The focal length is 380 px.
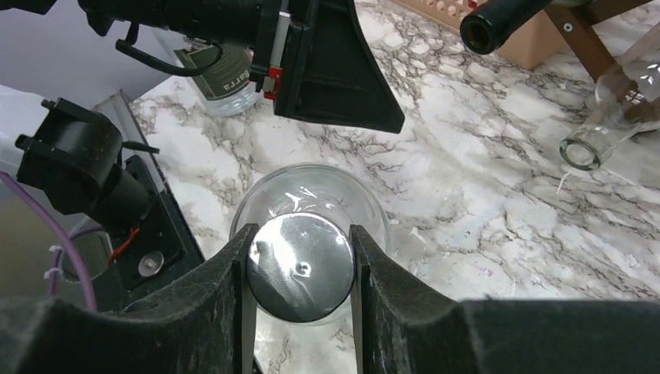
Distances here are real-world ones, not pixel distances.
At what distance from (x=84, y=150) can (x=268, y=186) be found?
0.926ft

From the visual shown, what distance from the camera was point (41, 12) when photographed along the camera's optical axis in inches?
8.16

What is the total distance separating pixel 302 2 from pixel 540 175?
0.27 m

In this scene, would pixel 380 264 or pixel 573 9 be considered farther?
pixel 573 9

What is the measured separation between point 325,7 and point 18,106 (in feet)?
0.98

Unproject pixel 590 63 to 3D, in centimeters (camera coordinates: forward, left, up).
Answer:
(32.4, -22.3, 10.5)

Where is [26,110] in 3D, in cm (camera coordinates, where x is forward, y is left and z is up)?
(32.4, 26.9, 6.8)

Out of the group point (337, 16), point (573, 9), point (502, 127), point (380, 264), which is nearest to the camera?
point (380, 264)

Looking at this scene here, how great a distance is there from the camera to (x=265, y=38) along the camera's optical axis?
8.37 inches

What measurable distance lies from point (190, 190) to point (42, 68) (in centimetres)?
33.7

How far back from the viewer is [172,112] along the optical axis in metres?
0.55

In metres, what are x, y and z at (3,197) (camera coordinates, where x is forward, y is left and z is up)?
(0.558, 0.499, -0.015)

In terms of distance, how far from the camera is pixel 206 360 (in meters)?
0.07

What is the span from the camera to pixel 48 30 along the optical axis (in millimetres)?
527

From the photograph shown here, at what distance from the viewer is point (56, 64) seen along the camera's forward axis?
21.96 inches

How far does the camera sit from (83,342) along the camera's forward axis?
4.0 cm

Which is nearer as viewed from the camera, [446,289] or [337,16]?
[337,16]

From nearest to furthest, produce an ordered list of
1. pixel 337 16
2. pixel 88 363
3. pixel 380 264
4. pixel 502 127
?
pixel 88 363 → pixel 380 264 → pixel 337 16 → pixel 502 127

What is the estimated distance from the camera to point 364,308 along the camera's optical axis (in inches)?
3.70

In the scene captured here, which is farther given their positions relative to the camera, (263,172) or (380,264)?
(263,172)

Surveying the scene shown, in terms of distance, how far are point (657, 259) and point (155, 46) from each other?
691mm

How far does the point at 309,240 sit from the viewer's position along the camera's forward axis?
11.2cm

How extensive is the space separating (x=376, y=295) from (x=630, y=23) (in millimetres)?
497
